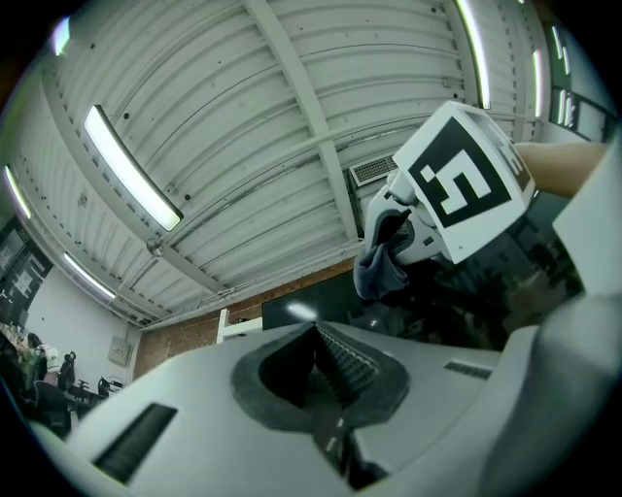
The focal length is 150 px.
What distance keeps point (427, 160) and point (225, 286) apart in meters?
2.506

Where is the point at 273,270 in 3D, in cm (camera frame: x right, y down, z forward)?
(-52.0, 28.5, 195.9)

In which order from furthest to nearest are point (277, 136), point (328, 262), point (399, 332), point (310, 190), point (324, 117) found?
point (328, 262), point (310, 190), point (277, 136), point (324, 117), point (399, 332)

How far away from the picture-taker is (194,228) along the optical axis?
1311 mm

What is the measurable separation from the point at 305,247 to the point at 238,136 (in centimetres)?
131.1

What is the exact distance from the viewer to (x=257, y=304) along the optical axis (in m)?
1.586

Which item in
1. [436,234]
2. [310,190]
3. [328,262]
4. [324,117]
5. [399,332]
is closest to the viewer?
[436,234]

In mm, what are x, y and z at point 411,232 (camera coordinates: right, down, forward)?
(109, -19, 142)

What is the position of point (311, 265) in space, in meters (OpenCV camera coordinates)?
(-0.002, 0.170, 1.556)

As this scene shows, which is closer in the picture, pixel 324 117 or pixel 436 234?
pixel 436 234

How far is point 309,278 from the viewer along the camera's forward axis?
1.569 metres

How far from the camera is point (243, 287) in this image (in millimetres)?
1686

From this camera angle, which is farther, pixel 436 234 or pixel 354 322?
pixel 354 322

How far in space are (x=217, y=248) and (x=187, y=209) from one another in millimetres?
559

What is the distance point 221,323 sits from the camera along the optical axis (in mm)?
774

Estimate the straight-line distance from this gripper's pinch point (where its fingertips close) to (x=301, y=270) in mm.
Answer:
1479

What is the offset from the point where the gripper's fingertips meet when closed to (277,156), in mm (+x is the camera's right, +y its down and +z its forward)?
(-237, -679, 768)

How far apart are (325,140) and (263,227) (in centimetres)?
100.9

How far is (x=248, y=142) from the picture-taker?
36.15 inches

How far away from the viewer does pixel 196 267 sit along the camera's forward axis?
5.447 feet

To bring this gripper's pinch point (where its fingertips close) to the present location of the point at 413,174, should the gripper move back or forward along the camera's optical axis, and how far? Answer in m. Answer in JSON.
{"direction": "back", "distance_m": 0.025}

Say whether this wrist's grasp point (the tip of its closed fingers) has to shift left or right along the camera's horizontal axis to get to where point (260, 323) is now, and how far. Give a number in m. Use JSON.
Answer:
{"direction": "left", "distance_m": 0.265}

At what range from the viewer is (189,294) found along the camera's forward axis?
201.0cm

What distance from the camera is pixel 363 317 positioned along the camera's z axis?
0.174 meters

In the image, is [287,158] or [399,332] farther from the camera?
[287,158]

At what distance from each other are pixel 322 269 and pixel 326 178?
0.930m

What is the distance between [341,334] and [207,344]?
2.276 m
